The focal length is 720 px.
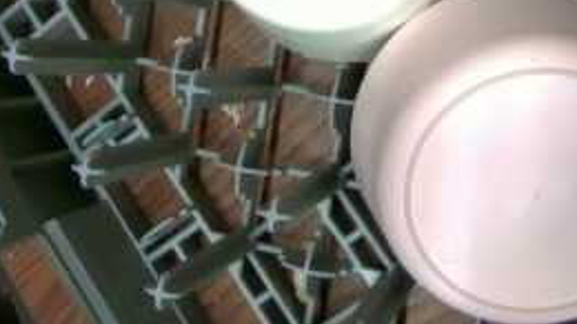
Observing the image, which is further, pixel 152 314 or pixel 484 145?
pixel 152 314

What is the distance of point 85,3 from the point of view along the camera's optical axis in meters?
0.37

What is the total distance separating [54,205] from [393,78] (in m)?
0.18

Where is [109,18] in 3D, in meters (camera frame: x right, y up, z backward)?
(-0.089, 0.072, -0.366)

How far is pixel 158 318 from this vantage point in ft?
1.13

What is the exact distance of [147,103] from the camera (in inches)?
14.37

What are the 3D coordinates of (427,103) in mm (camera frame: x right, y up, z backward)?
(42, 18, -215)

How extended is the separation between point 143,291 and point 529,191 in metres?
0.20

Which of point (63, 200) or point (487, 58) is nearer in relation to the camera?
point (487, 58)

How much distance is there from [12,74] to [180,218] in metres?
0.11

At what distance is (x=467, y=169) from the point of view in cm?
21.8

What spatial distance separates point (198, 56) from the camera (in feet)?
1.14

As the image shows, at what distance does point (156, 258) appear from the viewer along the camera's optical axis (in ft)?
1.18

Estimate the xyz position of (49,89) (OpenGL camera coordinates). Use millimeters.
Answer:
(-118, 37, -371)

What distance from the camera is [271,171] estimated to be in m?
0.35

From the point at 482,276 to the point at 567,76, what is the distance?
6.9cm

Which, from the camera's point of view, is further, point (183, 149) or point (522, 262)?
point (183, 149)

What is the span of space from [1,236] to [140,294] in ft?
0.23

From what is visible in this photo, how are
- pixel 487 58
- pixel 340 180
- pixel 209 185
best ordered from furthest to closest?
pixel 209 185 > pixel 340 180 > pixel 487 58

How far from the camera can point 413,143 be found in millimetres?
219

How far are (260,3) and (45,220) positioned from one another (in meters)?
0.15

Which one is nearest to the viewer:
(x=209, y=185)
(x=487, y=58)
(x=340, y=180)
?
(x=487, y=58)

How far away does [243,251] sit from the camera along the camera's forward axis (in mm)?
331
